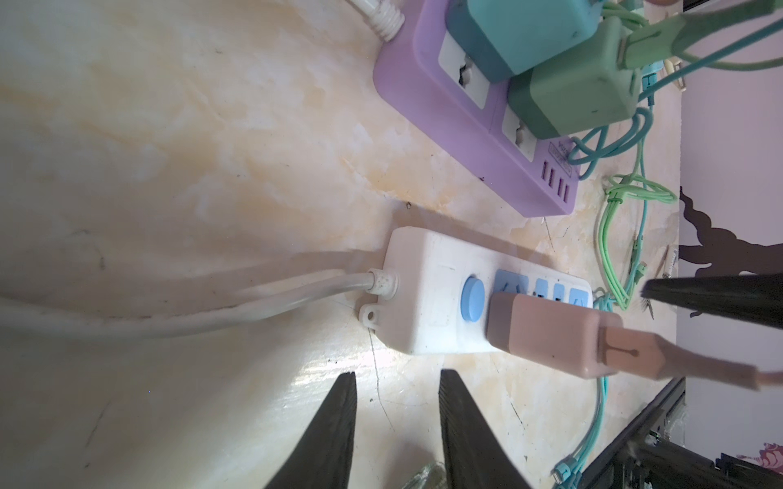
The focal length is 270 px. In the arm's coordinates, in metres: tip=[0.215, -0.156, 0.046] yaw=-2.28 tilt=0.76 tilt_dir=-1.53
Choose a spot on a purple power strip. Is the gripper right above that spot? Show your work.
Purple power strip: pixel (536, 186)
Going straight down, the gripper lands at: (344, 352)
Gap right in the image ≈ 0.112 m
Gap up in the image ≈ 0.078 m
Image right, in the arm's axes = (cos(yaw), sin(yaw)) = (cos(-2.28), sin(-2.28)) = (-0.651, -0.759)
Image up, in the arm's axes = (-sin(yaw), cos(yaw)) = (0.759, -0.651)
Move = gap right · image right + gap up · image up = 0.112 · (-0.651, -0.759) + 0.078 · (0.759, -0.651) = (-0.014, -0.136) m
Target = tip + move = (0.215, -0.156) + (-0.014, -0.136) = (0.201, -0.292) m
Length of the move = √((-0.014)² + (-0.136)²) = 0.137 m
Lined up (within 0.02 m)? 0.137 ≥ 0.02, so no
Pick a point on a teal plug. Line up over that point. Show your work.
Teal plug: pixel (509, 34)
Going straight down, the gripper lands at: (344, 352)
Gap right in the image ≈ 0.047 m
Gap up in the image ≈ 0.126 m
Image right, in the arm's axes = (cos(yaw), sin(yaw)) = (cos(-2.28), sin(-2.28)) = (-0.651, -0.759)
Image up, in the arm's axes = (-sin(yaw), cos(yaw)) = (0.759, -0.651)
Move = gap right · image right + gap up · image up = 0.047 · (-0.651, -0.759) + 0.126 · (0.759, -0.651) = (0.065, -0.118) m
Target = tip + move = (0.215, -0.156) + (0.065, -0.118) = (0.280, -0.274) m
Length of the move = √(0.065² + (-0.118)²) = 0.135 m
Already lined up (within 0.02 m)? 0.135 ≥ 0.02, so no
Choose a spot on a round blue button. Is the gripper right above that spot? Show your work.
Round blue button: pixel (471, 302)
Going straight down, the gripper lands at: (344, 352)
Gap right in the image ≈ 0.050 m
Gap up in the image ≈ 0.020 m
Image right, in the arm's axes = (cos(yaw), sin(yaw)) = (cos(-2.28), sin(-2.28)) = (-0.651, -0.759)
Image up, in the arm's axes = (-sin(yaw), cos(yaw)) = (0.759, -0.651)
Move = gap right · image right + gap up · image up = 0.050 · (-0.651, -0.759) + 0.020 · (0.759, -0.651) = (-0.017, -0.051) m
Target = tip + move = (0.215, -0.156) + (-0.017, -0.051) = (0.198, -0.207) m
Length of the move = √((-0.017)² + (-0.051)²) = 0.054 m
Lined up (within 0.02 m)? 0.054 ≥ 0.02, so no
